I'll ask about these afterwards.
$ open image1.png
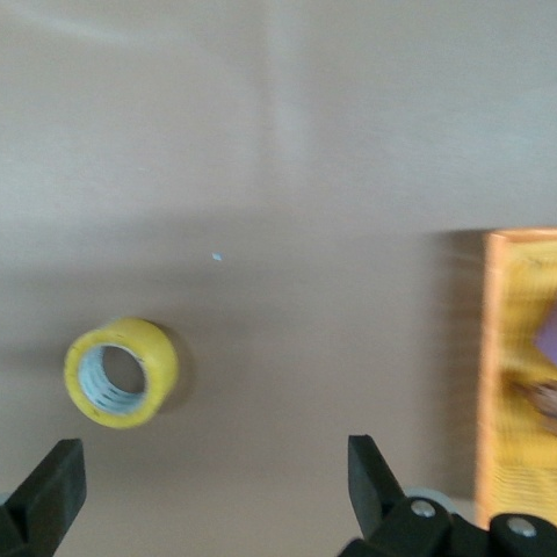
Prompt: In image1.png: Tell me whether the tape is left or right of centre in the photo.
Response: left

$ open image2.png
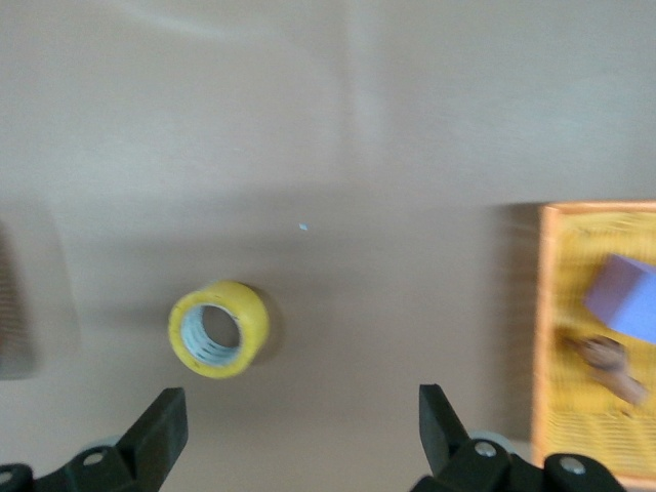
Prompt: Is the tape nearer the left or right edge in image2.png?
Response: left

